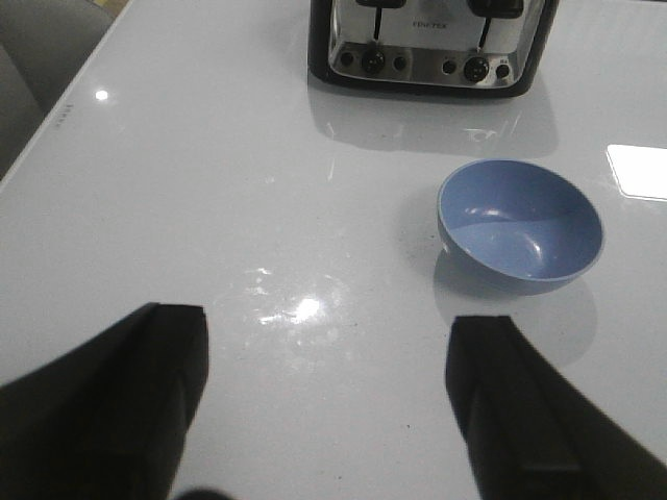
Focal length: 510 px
**how wide is the blue bowl, more than 10 cm? Return JSON.**
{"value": true}

